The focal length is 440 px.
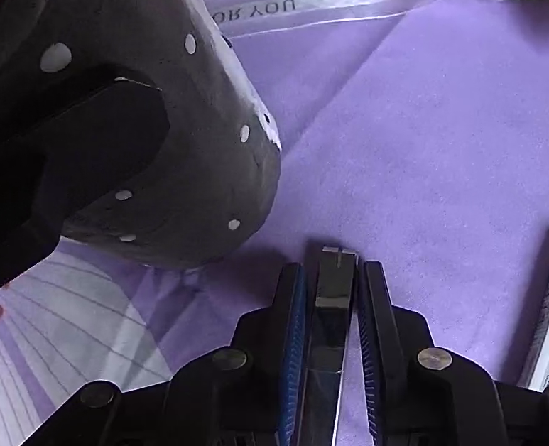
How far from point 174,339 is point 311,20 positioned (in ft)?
0.430

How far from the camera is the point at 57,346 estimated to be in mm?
141

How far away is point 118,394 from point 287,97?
0.381ft

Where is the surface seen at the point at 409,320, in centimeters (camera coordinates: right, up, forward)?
(2.9, -2.2, 9.3)

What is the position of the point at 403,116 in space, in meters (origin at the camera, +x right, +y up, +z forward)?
(0.044, 0.036, 0.143)

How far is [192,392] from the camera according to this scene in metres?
0.073

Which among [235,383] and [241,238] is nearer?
[235,383]

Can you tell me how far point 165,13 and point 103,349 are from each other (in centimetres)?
11.3

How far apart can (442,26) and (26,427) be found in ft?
0.739

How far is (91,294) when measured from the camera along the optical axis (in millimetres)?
143

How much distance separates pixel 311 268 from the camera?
0.133 meters

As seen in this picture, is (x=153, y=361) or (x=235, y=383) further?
(x=153, y=361)

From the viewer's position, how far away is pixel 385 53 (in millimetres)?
153

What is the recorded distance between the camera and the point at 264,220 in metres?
0.138

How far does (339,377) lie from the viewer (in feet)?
0.389

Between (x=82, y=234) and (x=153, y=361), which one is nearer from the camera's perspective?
(x=82, y=234)

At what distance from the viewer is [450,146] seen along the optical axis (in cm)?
13.7

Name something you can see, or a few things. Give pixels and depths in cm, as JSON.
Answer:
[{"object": "flat metal ruler", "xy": [321, 394], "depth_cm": 11.8}, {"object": "bench", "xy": [410, 131], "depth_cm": 14.1}]
